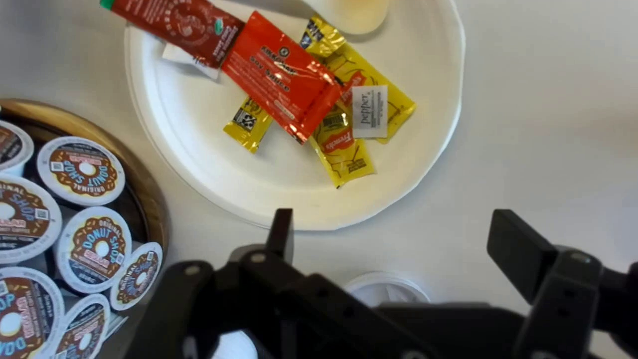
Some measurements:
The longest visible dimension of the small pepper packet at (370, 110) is 3.7 centimeters.
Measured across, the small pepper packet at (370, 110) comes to 2.5 centimeters.
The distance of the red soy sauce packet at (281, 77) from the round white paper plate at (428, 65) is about 9.9 centimeters.
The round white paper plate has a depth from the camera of 24.5 centimeters.
